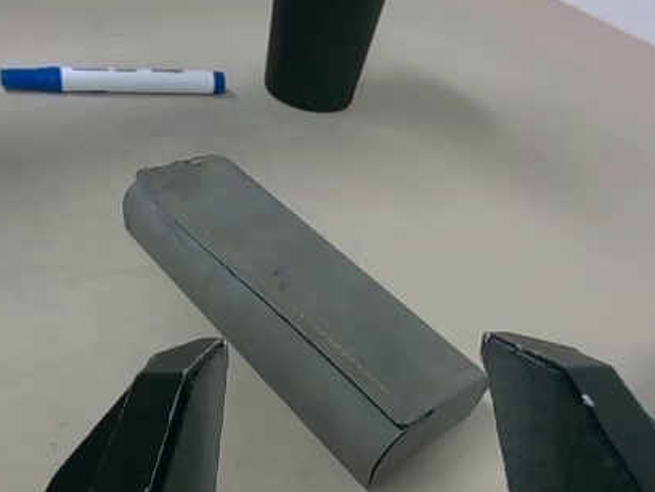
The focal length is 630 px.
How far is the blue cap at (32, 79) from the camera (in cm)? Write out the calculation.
Real span ≈ 3.2 cm
Opposite edges: (0, 79), (61, 79)
Span in pixels = 61 - 0 = 61 px
Distance from the camera = focal length * real span / span in pixels = 630 * 3.2 / 61 = 33.0 cm
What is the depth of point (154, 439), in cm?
7.0
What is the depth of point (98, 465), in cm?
6.9
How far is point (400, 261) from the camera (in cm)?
29.8
